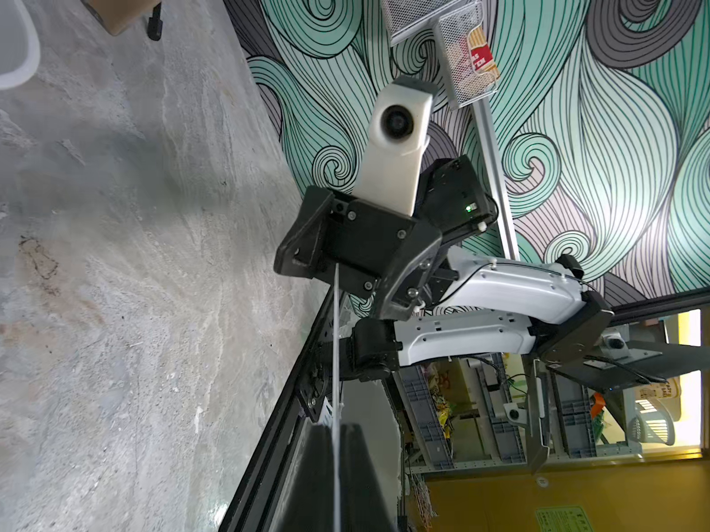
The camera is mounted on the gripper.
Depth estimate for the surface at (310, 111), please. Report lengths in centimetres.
67.7 centimetres.
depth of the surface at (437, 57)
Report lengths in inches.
24.6 inches.
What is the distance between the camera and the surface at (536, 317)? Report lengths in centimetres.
44.4 centimetres.
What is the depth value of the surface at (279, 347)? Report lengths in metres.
0.431 metres.
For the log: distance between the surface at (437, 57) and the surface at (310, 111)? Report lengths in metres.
0.283 metres.
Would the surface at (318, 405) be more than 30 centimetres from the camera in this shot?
Yes.
